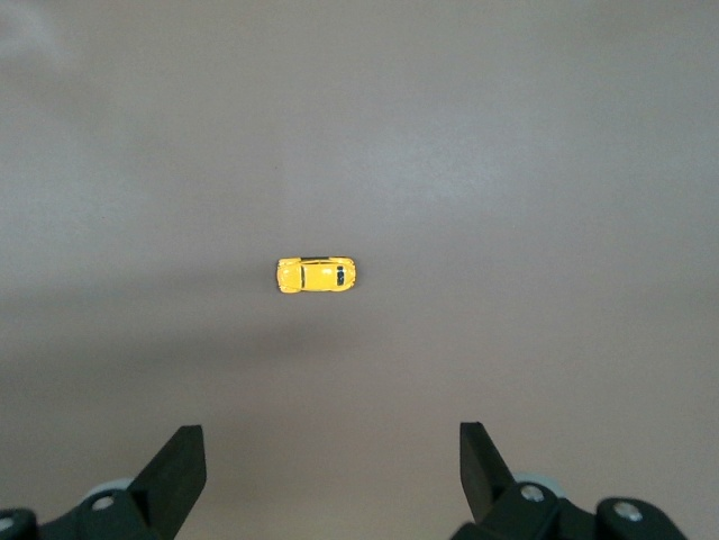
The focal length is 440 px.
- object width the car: 1.7 inches
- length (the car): 4.1 inches
